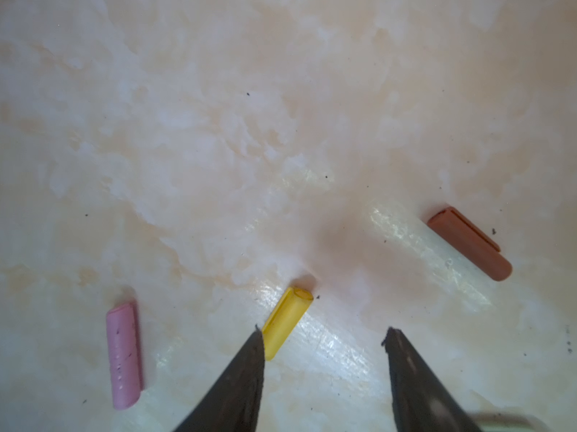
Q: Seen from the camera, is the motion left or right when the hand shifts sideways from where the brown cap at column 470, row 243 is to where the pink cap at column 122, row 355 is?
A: left
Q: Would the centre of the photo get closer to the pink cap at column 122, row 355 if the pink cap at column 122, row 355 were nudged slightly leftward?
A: no
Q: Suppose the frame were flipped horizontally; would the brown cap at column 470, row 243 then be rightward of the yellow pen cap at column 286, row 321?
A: no
